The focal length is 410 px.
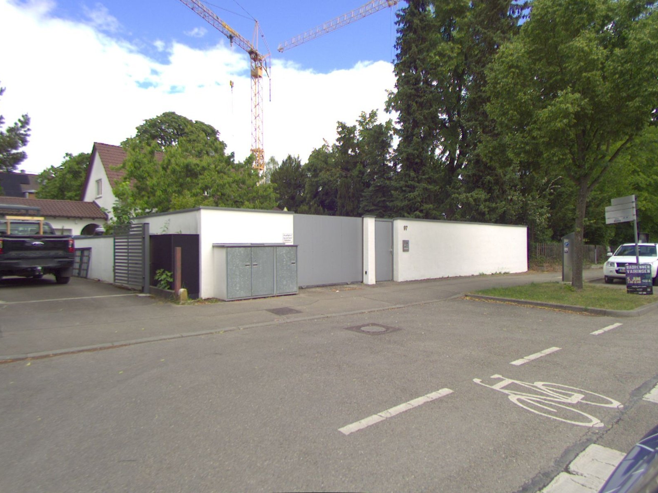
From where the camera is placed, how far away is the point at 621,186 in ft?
86.2

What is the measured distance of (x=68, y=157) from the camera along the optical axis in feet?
115

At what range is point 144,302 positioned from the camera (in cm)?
863

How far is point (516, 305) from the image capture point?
390 inches

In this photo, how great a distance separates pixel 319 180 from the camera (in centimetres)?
2986

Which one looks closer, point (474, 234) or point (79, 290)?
point (79, 290)

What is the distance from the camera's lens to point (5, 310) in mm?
7397

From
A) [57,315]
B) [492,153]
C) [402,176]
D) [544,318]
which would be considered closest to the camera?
[57,315]

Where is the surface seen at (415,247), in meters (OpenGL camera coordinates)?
(3.21, -0.05, -15.18)

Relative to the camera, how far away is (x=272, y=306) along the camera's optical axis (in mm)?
8919

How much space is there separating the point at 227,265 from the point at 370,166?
62.6 feet

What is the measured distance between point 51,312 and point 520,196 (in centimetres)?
2130

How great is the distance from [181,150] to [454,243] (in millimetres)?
14083

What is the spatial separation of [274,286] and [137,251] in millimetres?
3491

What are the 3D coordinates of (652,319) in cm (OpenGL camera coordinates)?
(646, -140, -829)

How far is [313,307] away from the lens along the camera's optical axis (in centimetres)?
905

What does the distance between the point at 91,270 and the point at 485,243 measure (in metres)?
15.9

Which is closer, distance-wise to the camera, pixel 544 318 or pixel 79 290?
pixel 544 318

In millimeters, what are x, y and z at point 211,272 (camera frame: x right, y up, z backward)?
(-2852, -623, -9912)

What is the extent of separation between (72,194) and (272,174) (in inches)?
641

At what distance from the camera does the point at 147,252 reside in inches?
389

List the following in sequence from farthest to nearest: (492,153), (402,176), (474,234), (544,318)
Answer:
1. (402,176)
2. (474,234)
3. (492,153)
4. (544,318)

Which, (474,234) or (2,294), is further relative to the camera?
(474,234)
